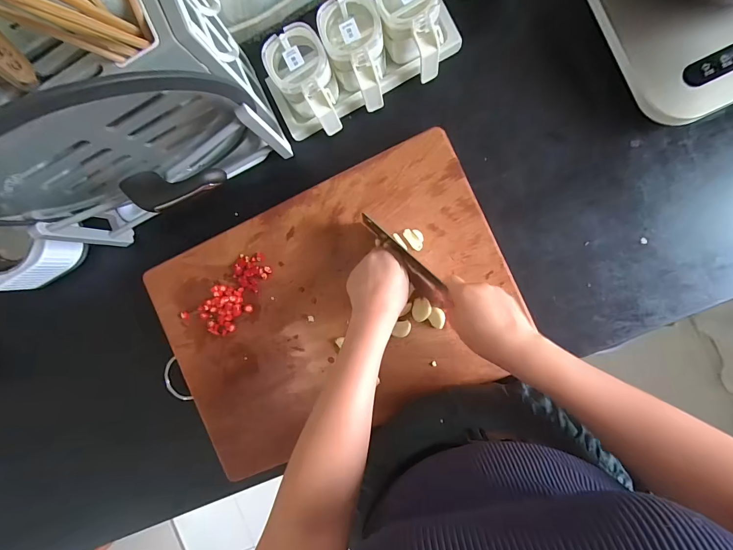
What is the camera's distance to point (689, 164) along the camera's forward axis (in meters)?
0.452

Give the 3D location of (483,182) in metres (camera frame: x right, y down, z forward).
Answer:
(0.165, -0.129, 0.488)

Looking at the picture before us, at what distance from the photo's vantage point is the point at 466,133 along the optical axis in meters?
0.494

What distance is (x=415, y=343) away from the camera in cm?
47.8

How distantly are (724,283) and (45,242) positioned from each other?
930mm

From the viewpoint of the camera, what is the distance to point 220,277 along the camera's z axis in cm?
51.7

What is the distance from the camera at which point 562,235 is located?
18.76 inches

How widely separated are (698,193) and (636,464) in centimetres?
37.1

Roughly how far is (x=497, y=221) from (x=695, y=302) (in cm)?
27.5

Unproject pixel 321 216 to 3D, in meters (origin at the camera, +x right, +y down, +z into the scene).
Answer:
(-0.064, -0.083, 0.490)

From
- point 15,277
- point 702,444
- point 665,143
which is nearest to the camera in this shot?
point 702,444

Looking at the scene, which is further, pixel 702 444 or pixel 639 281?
pixel 639 281

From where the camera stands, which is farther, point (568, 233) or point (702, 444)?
point (568, 233)

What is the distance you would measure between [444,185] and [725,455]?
0.369m

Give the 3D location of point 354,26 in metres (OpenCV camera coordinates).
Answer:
(-0.015, -0.293, 0.410)

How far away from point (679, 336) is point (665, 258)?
96.8cm

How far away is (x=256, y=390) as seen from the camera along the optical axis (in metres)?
0.508

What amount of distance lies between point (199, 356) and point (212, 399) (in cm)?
6.8

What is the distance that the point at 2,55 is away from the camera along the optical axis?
0.280 metres

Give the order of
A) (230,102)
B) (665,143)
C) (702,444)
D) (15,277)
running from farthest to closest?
(15,277), (665,143), (230,102), (702,444)

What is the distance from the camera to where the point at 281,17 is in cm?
50.5

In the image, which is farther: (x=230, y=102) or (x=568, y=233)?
(x=568, y=233)

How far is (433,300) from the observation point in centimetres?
47.4
